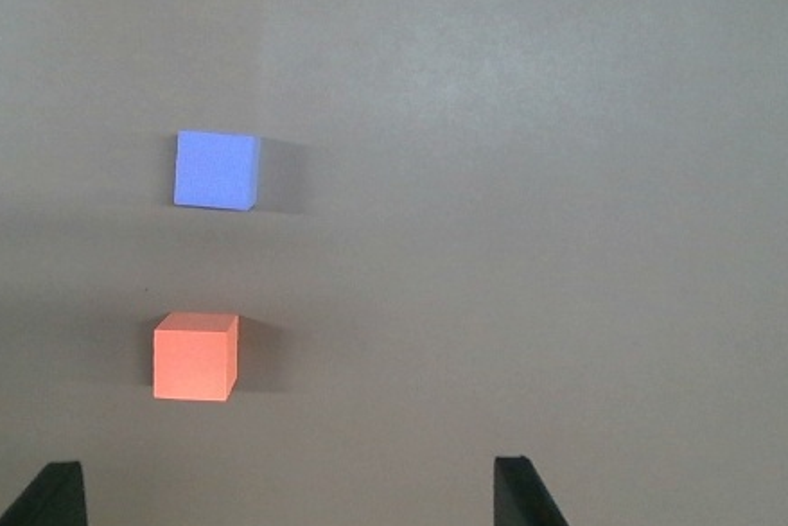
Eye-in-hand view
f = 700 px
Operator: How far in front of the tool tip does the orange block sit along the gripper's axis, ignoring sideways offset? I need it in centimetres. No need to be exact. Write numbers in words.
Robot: forty-one centimetres
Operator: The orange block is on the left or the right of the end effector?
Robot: left
